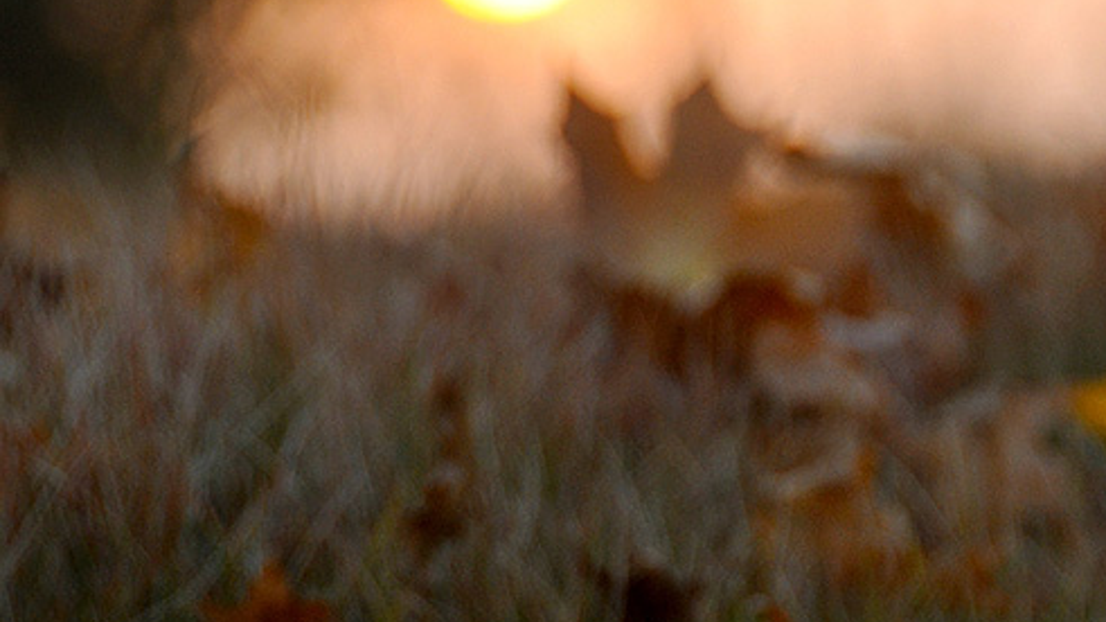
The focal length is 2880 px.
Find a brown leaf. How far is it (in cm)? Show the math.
Pixel: (706, 208)
Edge pixels: (575, 172), (861, 251)
Apparent span = √((861 − 575)² + (251 − 172)²) = 297 px
Physical span ≈ 10.8 cm
Depth = focal length × physical span ÷ apparent span = 2880 × 10.8 ÷ 297 = 104.7 cm
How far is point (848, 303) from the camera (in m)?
1.07
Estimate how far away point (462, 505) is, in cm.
80.2
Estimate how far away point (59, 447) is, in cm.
77.0
